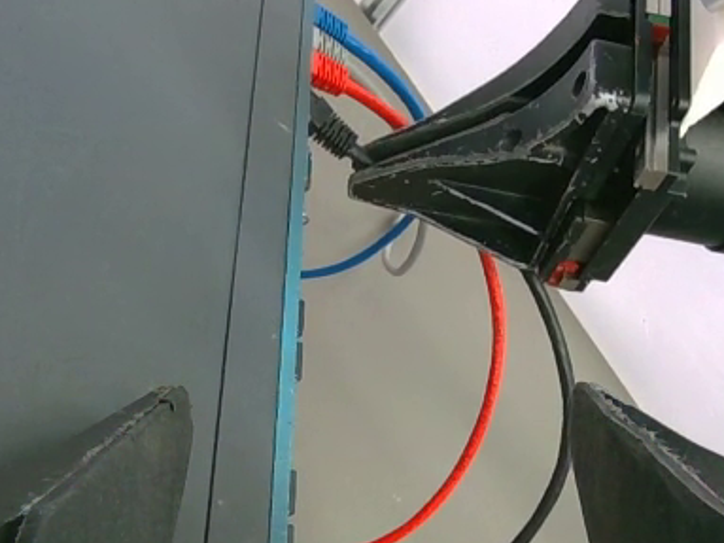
<question>Is the point at (545, 339) set back farther from the camera than the point at (430, 210)?</question>
<answer>Yes.</answer>
<question>Is the point at (377, 299) set back farther from the camera than the point at (65, 165)?</question>
<answer>Yes.</answer>
<question>Is the point at (205, 80) set back farther from the camera than the point at (581, 297)?</question>
<answer>No.</answer>
<question>Distance between the point at (377, 299) and the point at (205, 80) please
[centimetres]</question>
<answer>About 44.4 centimetres.</answer>
<question>From where this photo was taken, how far away is the point at (594, 237) (centimetres)?</question>
<answer>Roughly 25.8 centimetres from the viewpoint.</answer>
